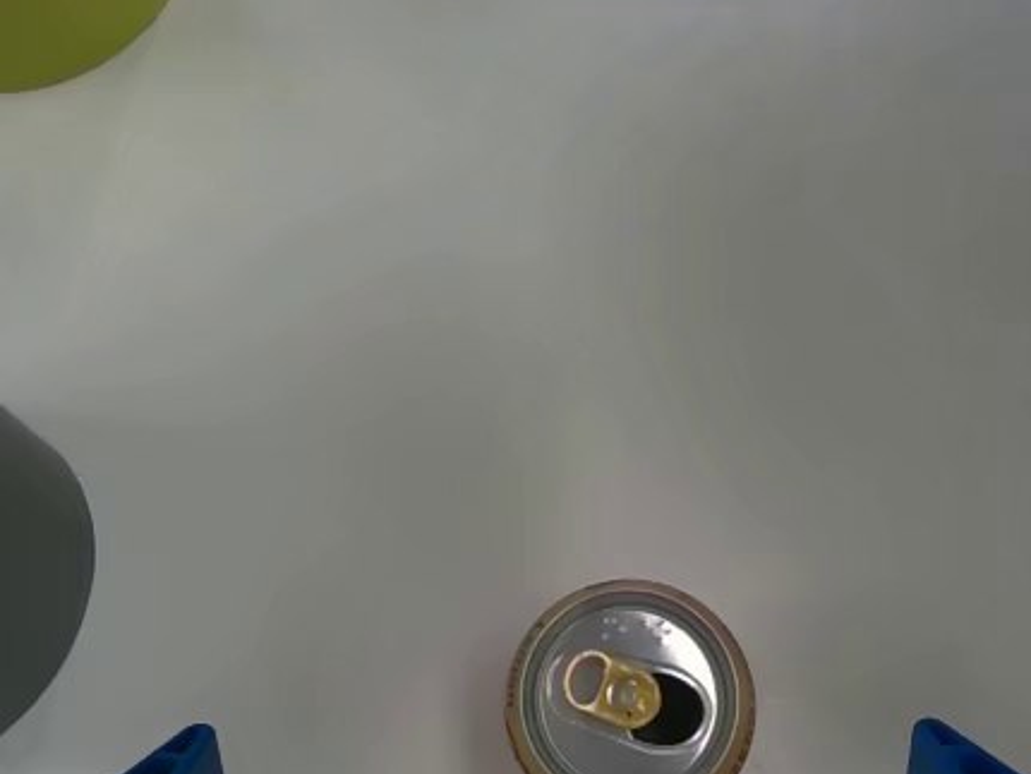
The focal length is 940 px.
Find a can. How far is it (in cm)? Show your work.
Position in the image: (624, 703)
Endpoints: (507, 706), (754, 706)
Span in pixels = 754 - 507 = 247 px
True span: about 6.2 cm
Depth = focal length * true span / span in pixels = 940 * 6.2 / 247 = 23.6 cm
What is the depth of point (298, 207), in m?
0.442
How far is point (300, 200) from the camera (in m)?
0.443
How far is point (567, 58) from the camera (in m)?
0.460
